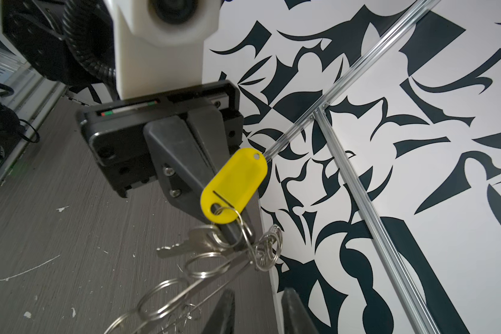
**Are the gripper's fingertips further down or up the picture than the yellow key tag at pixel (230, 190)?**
down

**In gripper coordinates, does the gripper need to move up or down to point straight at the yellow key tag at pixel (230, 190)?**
up

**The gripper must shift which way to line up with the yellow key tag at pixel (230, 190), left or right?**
left

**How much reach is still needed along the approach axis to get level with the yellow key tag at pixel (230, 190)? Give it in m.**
0.035

